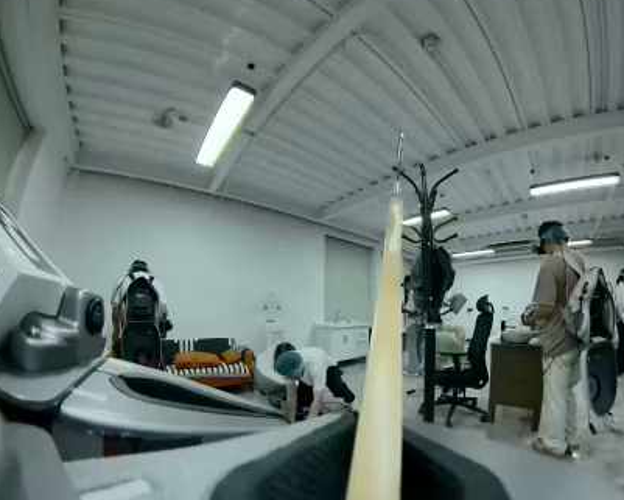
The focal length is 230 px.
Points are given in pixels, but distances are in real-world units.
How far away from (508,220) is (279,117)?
4.547 metres

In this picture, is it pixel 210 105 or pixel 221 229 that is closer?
pixel 210 105

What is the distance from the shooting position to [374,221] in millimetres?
4836

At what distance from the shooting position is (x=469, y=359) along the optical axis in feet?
5.505

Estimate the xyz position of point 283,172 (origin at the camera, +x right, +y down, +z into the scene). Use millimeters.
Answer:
(-410, -1098, 3410)

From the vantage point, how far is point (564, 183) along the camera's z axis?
1.917 m

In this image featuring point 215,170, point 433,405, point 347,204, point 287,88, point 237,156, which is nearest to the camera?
point 433,405

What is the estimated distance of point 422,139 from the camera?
2442mm

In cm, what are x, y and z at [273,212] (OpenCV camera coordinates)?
(-67.6, -65.0, 421.7)

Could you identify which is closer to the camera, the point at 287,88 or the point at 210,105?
the point at 287,88

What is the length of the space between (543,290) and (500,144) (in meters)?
1.816

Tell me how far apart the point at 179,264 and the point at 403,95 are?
336.2 centimetres

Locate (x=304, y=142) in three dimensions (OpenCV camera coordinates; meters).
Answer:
(-0.120, -1.259, 2.775)

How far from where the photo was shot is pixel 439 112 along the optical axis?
2.020 m

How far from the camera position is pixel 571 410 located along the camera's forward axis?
30.66 inches

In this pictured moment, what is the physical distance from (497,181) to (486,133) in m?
1.148

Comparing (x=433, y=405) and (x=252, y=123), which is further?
(x=252, y=123)

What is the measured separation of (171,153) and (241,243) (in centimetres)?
161.7

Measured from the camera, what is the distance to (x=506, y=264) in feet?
14.222

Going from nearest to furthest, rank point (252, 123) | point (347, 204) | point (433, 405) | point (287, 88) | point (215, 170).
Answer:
point (433, 405) < point (287, 88) < point (252, 123) < point (215, 170) < point (347, 204)

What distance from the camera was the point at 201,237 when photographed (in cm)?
351.9

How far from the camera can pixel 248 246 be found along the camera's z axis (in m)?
3.860

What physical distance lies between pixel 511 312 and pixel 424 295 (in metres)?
5.062
